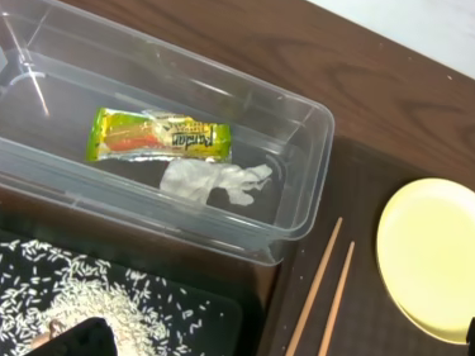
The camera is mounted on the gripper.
Edge to edge, the snack wrapper spans 50 mm.
The length of the snack wrapper is about 132 mm.
Of the round yellow plate and the snack wrapper, the camera is closer to the snack wrapper.
